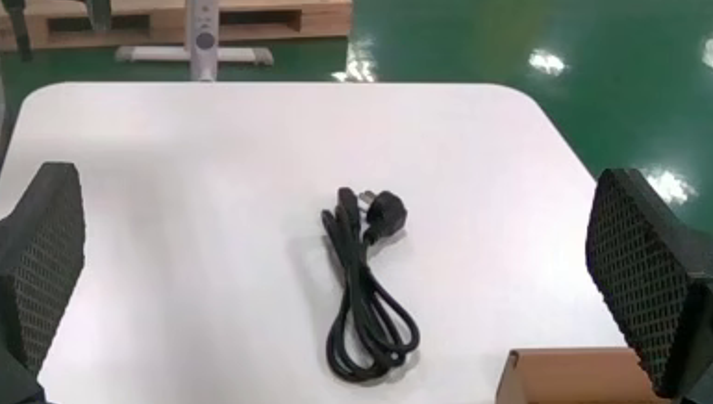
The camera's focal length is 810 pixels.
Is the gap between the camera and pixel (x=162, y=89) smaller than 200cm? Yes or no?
Yes.
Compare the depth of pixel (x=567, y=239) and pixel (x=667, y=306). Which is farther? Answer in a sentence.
It would be pixel (x=567, y=239).
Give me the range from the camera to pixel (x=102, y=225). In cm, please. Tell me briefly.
Approximately 71.8cm.
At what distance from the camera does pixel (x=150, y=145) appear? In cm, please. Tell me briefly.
About 81.9cm from the camera.
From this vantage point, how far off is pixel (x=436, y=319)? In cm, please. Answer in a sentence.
It's about 64.9cm away.
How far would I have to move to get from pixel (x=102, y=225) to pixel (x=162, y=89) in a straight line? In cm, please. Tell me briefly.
Best guess: 24.3cm.
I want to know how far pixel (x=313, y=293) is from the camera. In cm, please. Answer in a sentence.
It's about 66.5cm away.
